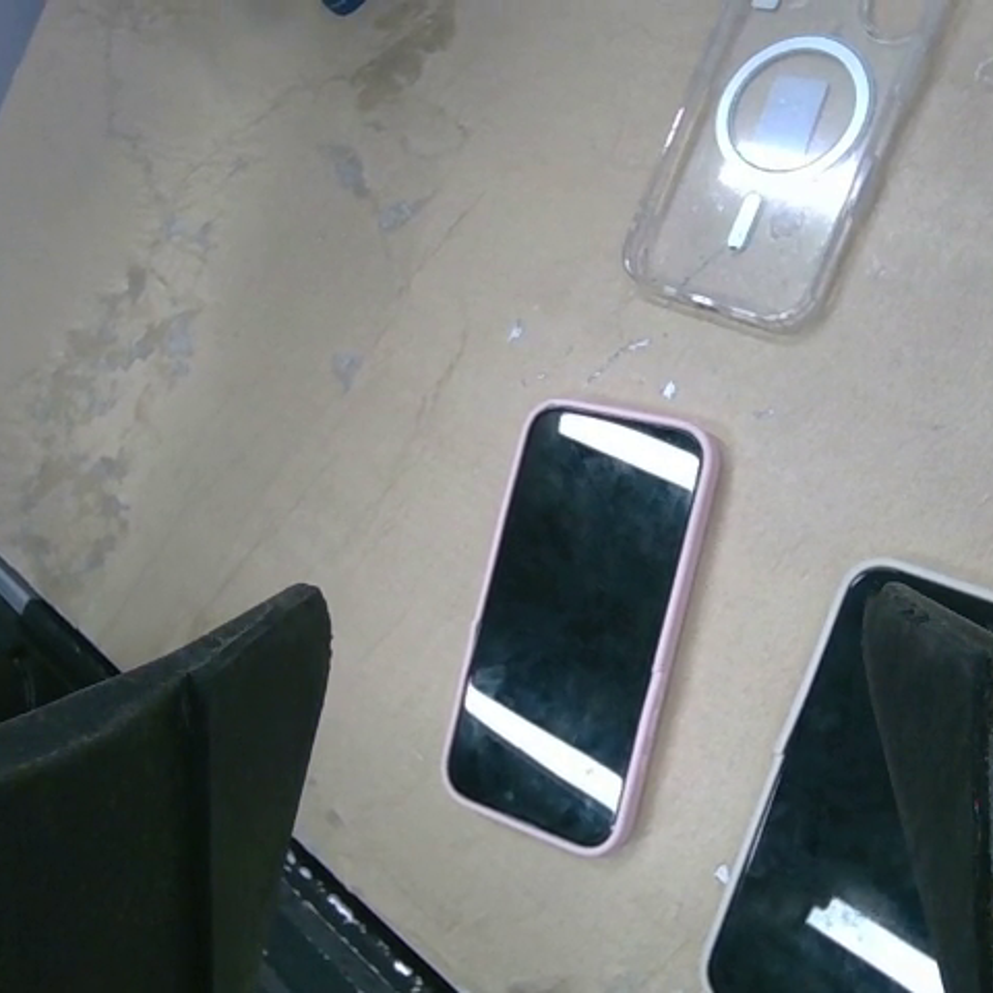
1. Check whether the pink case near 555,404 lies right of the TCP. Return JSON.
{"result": false}
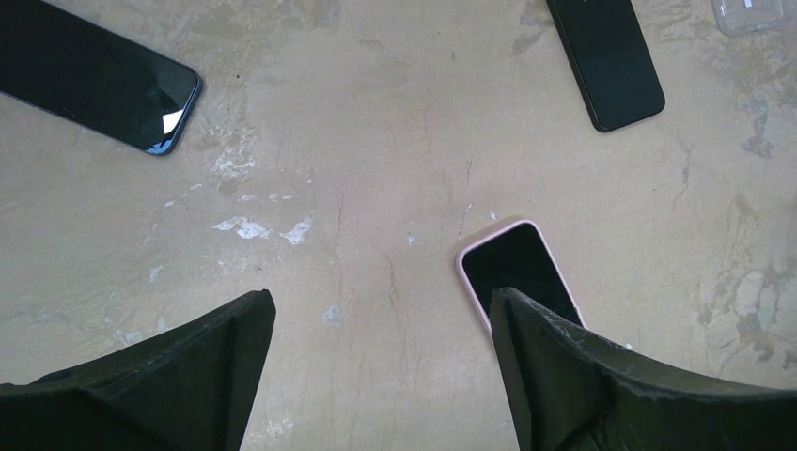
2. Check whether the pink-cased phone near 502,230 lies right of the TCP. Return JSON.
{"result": true}
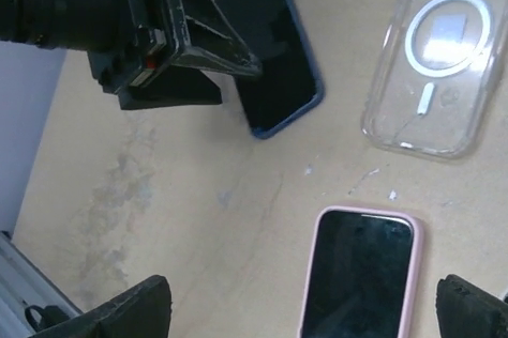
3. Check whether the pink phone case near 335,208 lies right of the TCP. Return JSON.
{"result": true}
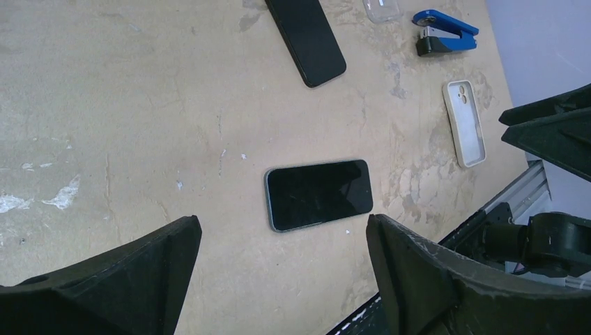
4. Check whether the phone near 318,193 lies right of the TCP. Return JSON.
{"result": true}
